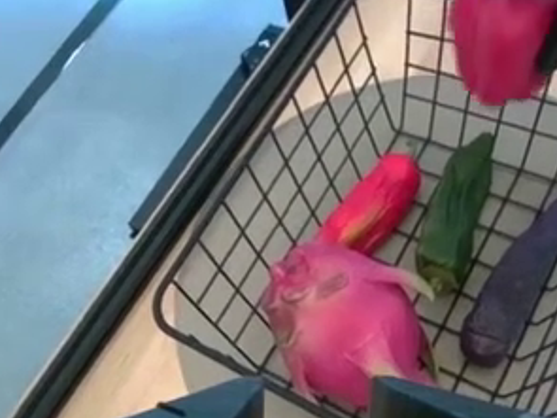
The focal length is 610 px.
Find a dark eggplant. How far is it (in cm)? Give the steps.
Position in the image: (523, 271)
Edges: (503, 255), (550, 279)
Apparent size = sqrt((550 - 503)^2 + (279 - 255)^2) = 53 px
Physical size ≈ 3.4 cm
Depth = focal length * physical size / apparent size = 610 * 3.4 / 53 = 39.1 cm
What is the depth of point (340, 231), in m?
0.44
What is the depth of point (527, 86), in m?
0.33
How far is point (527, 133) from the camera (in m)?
0.48
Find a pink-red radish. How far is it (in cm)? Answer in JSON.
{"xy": [350, 324], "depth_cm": 35.0}
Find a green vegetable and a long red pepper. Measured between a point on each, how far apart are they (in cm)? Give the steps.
Green vegetable: pixel (455, 218), depth ≈ 42.8 cm
Long red pepper: pixel (371, 201), depth ≈ 44.7 cm
Offset across the image ≈ 5.8 cm
Depth offset = 44.7 - 42.8 = 1.9 cm
Straight-line distance = sqrt(offset across the image^2 + depth offset^2) = sqrt(5.8^2 + 1.9^2) = 6.1 cm
